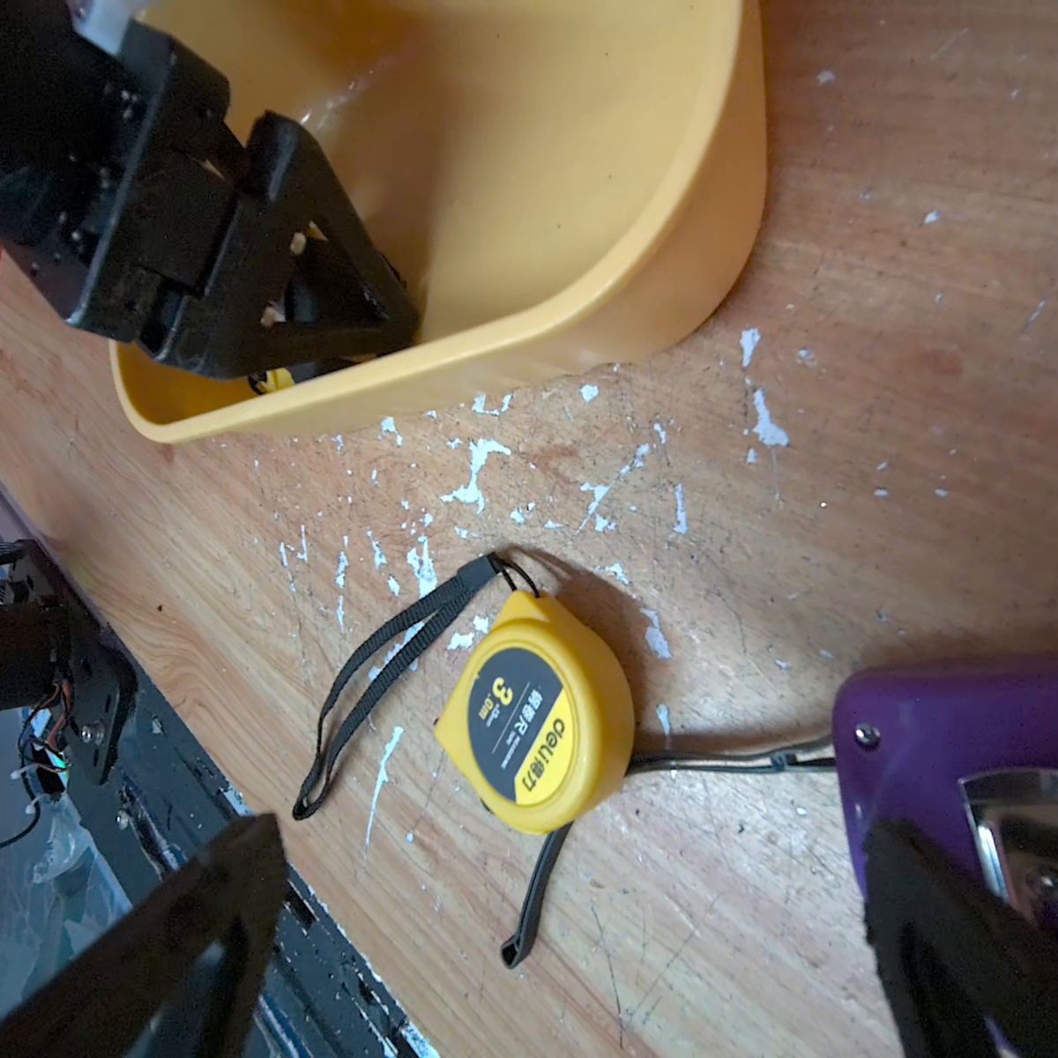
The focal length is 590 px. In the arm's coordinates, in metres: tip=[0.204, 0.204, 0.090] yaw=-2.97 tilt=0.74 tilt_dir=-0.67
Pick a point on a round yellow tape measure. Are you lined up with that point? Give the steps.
Round yellow tape measure: pixel (538, 718)
Going straight down, the gripper lands at: (735, 733)
Gap right in the picture ≈ -0.047 m
Gap up in the picture ≈ 0.003 m
Picture right, in the arm's axes = (cos(yaw), sin(yaw)) = (cos(-2.97), sin(-2.97)) = (-0.985, -0.171)
Picture up, in the arm's axes = (-sin(yaw), cos(yaw)) = (0.171, -0.985)
Move = gap right × picture right + gap up × picture up = -0.047 × (-0.985, -0.171) + 0.003 × (0.171, -0.985) = (0.047, 0.005) m
New position = tip + move = (0.204, 0.204) + (0.047, 0.005) = (0.251, 0.209) m
Distance to move = √(0.047² + 0.005²) = 0.047 m
Lined up (within 0.02 m)? 0.047 ≥ 0.02, so no
